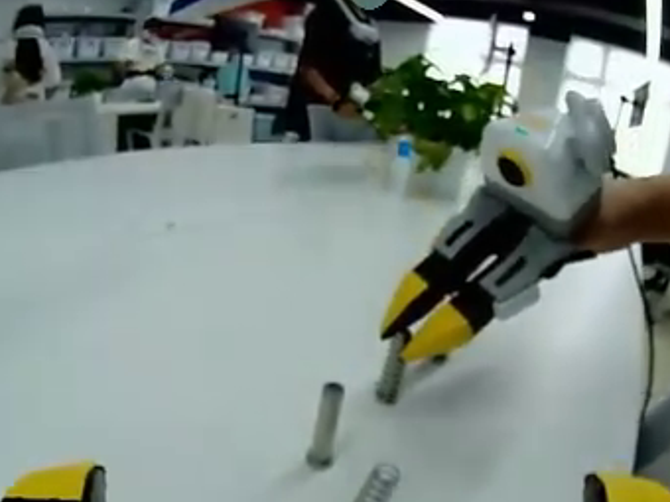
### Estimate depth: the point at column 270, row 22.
About 182.3 inches

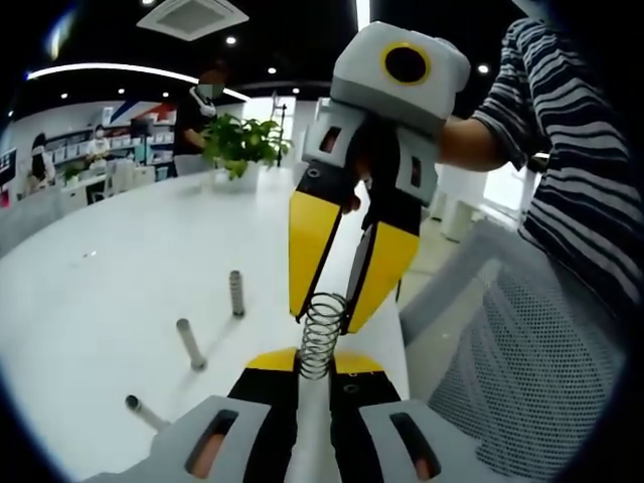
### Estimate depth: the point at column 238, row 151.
About 28.1 inches

